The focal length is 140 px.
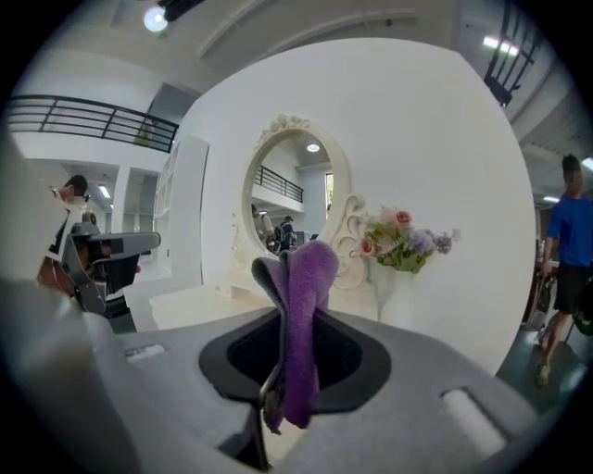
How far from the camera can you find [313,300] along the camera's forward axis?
95 mm

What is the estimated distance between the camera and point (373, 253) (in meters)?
0.29

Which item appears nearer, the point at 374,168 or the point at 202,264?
the point at 374,168

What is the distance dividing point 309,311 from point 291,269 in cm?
3.2

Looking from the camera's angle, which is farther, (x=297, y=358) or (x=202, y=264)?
(x=202, y=264)

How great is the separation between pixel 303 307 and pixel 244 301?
22.33 inches

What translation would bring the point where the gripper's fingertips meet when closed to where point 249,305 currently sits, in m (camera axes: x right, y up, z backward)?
(-0.184, -0.229, -0.412)

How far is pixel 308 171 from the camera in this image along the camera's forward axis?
0.56m

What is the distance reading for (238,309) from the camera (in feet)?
1.58

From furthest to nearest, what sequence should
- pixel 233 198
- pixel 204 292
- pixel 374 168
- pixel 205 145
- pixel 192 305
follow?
pixel 205 145
pixel 233 198
pixel 204 292
pixel 192 305
pixel 374 168

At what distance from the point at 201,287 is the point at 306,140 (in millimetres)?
922

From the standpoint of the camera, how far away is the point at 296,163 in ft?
1.92

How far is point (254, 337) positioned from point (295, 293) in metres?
0.04

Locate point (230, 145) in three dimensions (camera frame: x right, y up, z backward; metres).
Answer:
(-0.470, 0.642, -0.832)

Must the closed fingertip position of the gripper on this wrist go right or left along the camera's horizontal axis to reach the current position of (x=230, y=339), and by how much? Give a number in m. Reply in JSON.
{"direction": "left", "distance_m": 0.027}

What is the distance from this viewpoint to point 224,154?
86.6 cm

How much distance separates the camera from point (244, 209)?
0.68 meters

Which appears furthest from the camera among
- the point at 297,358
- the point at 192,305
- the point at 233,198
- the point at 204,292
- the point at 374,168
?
the point at 233,198

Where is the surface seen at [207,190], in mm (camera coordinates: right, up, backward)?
(-719, 372, -980)

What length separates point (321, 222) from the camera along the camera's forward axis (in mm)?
520

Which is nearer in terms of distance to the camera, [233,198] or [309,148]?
[309,148]

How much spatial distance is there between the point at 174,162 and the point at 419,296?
162.6cm

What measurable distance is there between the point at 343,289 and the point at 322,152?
0.53 m

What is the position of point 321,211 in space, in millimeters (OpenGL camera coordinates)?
(92, 96, -524)

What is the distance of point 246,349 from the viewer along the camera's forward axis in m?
0.06

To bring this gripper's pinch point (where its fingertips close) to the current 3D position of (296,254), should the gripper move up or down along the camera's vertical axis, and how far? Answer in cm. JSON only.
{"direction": "up", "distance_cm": 4.0}

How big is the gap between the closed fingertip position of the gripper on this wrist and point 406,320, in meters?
0.35
